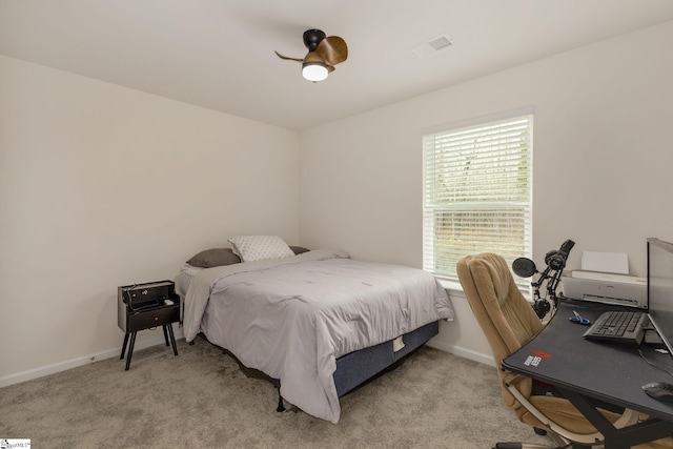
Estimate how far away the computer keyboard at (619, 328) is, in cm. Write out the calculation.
Endpoints: (584, 333), (643, 338)
Real span ~ 26.6 cm
Span in the image = sqrt((643 - 584)**2 + (338 - 333)**2) = 59 px
Focal length ~ 310 px
Distance from the camera = focal length * real span / span in the image = 310 * 26.6 / 59 = 139.8 cm
